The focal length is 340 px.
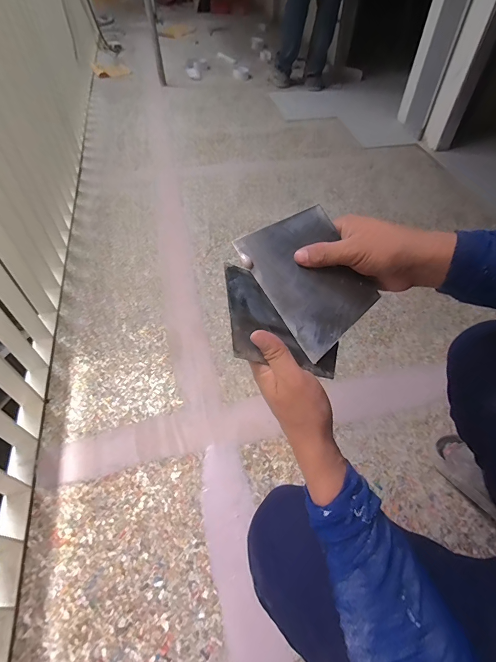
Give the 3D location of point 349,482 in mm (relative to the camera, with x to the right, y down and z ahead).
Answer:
(92, 136, 300)

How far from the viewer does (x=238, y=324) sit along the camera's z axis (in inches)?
12.60

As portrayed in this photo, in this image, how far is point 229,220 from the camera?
1.339 meters

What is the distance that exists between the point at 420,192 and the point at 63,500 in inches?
65.42

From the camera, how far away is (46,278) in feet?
3.435

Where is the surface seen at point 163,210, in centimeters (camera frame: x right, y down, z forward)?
(-32.8, -47.9, 138.5)

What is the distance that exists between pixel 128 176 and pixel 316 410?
1594 mm

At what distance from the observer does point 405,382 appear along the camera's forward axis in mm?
895

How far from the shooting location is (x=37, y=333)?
37.33 inches

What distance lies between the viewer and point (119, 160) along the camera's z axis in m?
1.657

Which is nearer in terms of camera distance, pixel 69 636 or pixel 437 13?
pixel 69 636

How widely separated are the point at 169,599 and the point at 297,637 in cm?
33.0

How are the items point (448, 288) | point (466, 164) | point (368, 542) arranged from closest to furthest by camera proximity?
point (368, 542)
point (448, 288)
point (466, 164)

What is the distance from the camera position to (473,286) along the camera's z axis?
301 millimetres

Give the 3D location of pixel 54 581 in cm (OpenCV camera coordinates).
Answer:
(-34.6, 45.2, 64.4)

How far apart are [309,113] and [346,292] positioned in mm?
2213

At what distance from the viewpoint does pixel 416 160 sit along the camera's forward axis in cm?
167.6

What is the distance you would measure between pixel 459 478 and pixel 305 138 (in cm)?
172.2

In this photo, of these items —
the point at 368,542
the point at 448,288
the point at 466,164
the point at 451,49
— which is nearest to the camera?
the point at 368,542

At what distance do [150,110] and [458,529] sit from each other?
2.400 meters

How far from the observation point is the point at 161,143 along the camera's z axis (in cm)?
174.5

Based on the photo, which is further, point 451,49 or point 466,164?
point 466,164

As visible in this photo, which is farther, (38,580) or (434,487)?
(434,487)
